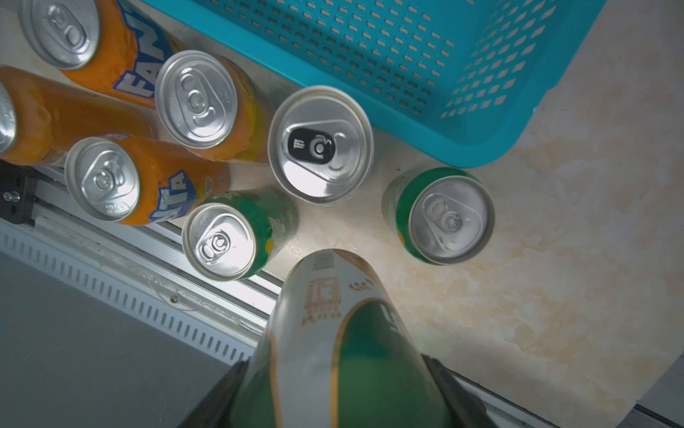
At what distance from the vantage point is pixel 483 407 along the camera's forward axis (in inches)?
11.85

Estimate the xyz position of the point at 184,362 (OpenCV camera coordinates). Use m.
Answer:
(-0.206, 0.171, 0.322)

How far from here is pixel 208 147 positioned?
0.157m

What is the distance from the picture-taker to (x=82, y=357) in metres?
0.328

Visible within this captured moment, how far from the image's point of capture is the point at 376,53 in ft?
0.782

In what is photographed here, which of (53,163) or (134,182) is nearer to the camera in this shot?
(134,182)

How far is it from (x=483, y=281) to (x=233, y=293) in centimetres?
30.1

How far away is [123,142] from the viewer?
16.5cm

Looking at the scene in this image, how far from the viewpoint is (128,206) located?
17.1 centimetres

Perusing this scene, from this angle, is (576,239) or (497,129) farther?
(576,239)

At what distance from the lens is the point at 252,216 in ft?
0.558

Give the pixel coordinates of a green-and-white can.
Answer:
(333, 314)

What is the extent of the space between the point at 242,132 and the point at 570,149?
0.310 m

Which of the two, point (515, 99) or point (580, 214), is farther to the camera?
point (580, 214)

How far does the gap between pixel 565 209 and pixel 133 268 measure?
506 mm

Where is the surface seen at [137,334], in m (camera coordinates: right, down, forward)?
(-0.268, 0.134, 0.319)

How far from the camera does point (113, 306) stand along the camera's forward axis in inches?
12.38

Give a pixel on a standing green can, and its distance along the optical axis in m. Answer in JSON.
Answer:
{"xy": [443, 219], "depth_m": 0.156}

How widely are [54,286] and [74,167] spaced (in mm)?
268
